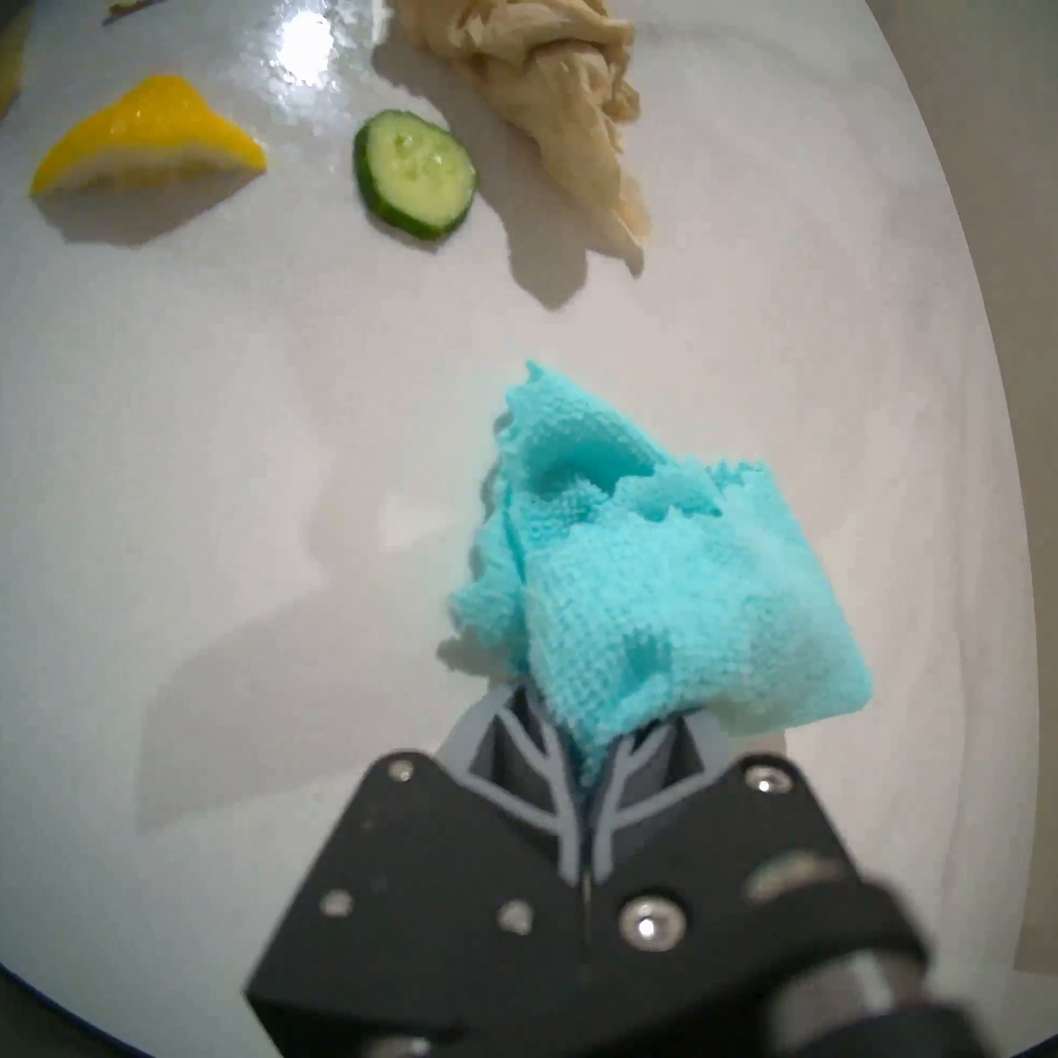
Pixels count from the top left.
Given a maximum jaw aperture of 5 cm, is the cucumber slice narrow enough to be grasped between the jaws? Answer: Yes.
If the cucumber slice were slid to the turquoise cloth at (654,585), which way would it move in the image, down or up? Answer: Down.
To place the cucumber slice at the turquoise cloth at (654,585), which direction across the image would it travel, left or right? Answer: Right.
